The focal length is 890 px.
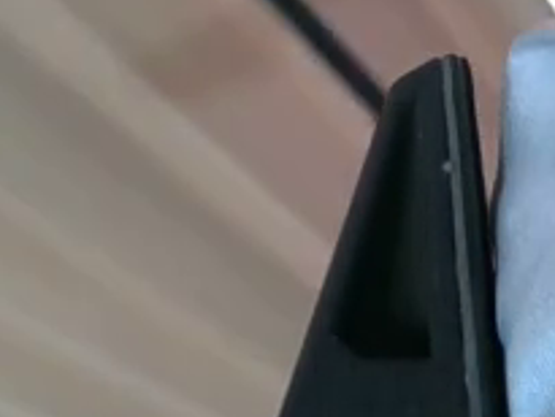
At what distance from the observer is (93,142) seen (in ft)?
3.292

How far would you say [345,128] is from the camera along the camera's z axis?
3.196 feet

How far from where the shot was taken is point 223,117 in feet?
3.124

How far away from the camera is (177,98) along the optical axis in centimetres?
92.9

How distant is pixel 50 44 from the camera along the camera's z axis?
0.898 meters

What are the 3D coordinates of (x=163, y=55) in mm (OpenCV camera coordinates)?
(-109, -154, 898)

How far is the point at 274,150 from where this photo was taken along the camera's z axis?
3.245 ft

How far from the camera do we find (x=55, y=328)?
1222mm

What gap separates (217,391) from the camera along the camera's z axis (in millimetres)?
1331

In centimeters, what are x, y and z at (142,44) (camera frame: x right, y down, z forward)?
(-12.9, -16.2, 88.6)

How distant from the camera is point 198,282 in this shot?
116.3 cm
